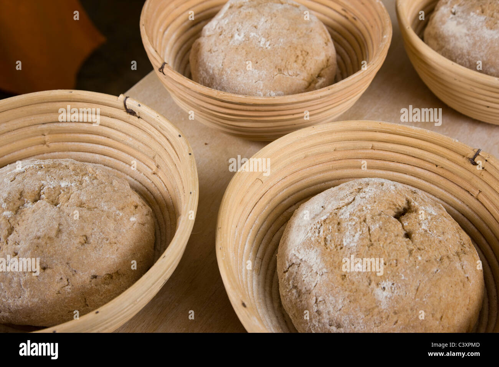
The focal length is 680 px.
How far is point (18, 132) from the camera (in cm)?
58.2
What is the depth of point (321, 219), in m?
0.520
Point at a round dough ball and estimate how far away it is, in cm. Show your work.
Pixel: (369, 285)
Endpoints: (278, 248), (482, 277)
Span in the image = √((482 − 278)² + (277 − 248)²) = 206 px
True span ≈ 15.0 cm
Distance = focal length × true span ÷ span in the image = 680 × 15.0 ÷ 206 = 49.5 cm
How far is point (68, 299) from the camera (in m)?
0.496
